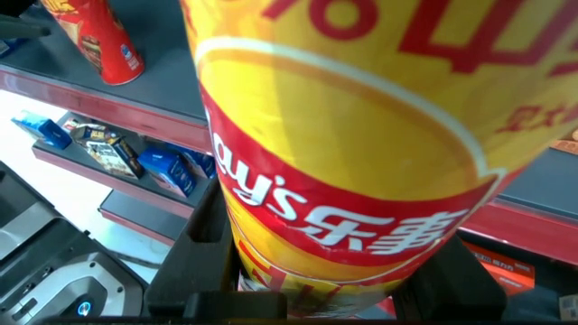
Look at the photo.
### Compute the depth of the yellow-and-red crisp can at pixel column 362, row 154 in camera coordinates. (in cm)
Approx. 4.3 cm.

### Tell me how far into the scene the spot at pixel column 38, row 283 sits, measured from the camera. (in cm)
Approx. 37.7 cm.

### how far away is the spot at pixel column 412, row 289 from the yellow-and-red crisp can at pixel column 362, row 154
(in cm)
Approx. 5.9 cm.

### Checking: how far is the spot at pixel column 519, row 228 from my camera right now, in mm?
Approx. 266 mm.

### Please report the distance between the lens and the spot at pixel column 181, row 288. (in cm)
Approx. 7.1 cm.

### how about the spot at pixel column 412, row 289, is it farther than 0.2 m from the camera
No.

